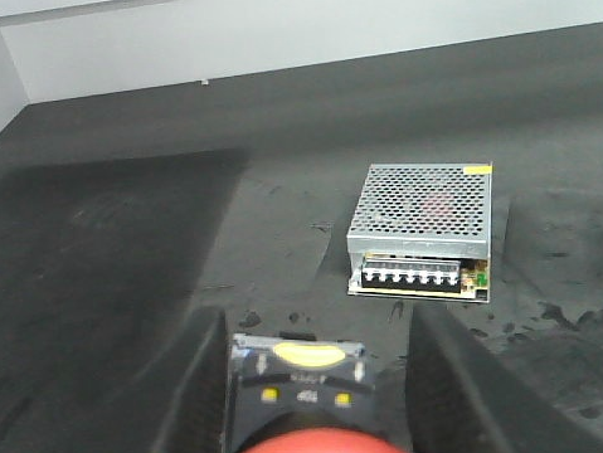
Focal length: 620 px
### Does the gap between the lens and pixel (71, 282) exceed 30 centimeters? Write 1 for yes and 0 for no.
1

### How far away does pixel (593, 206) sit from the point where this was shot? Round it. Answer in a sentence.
From where the picture was taken, pixel (593, 206) is about 49 centimeters away.

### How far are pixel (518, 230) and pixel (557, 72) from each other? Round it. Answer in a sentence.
Pixel (518, 230) and pixel (557, 72) sit about 34 centimeters from each other.

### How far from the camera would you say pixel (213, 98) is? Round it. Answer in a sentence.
Relative to the camera, pixel (213, 98) sits at a depth of 81 centimeters.

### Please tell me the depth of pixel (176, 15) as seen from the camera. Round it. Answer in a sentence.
From the lens, pixel (176, 15) is about 84 centimeters away.

